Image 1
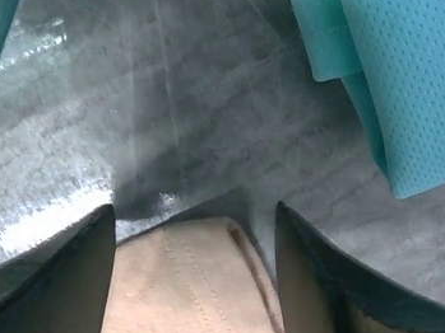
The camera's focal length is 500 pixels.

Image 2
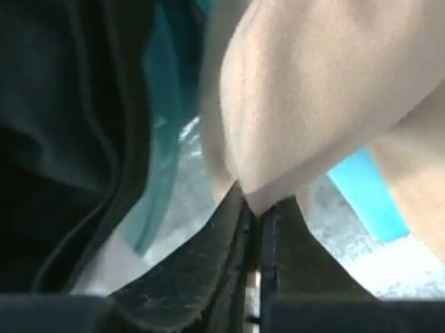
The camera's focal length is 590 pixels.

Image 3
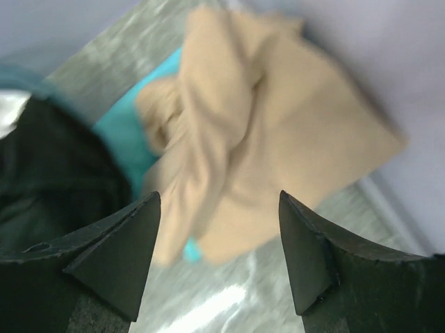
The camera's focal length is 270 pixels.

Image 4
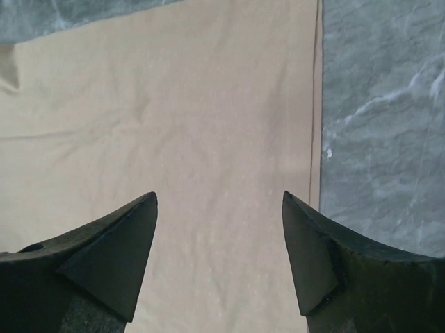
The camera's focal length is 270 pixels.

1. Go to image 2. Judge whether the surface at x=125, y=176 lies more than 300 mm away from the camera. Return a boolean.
False
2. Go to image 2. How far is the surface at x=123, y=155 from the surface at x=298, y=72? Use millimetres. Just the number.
60
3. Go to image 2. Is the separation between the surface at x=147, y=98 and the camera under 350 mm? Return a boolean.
True
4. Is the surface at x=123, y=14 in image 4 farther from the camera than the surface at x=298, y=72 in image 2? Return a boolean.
True
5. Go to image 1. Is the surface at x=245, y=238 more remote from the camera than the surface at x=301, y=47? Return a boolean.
True
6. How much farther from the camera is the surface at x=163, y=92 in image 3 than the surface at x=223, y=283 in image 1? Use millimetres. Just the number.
121
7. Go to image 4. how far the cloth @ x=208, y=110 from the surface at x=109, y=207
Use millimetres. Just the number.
163
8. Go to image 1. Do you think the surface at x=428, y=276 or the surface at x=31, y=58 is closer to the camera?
surface at x=31, y=58
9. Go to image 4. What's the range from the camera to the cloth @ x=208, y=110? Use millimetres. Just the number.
259
